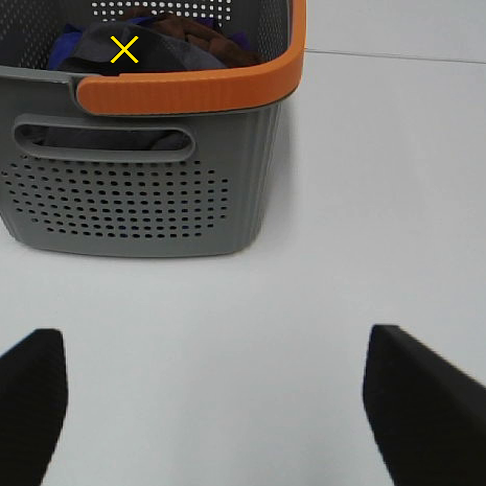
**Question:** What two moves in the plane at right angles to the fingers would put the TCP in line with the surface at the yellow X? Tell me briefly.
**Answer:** 8.0 centimeters left and 5.6 centimeters up, then it's aligned.

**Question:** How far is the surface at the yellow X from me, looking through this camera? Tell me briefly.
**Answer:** Somewhere near 49.8 centimeters.

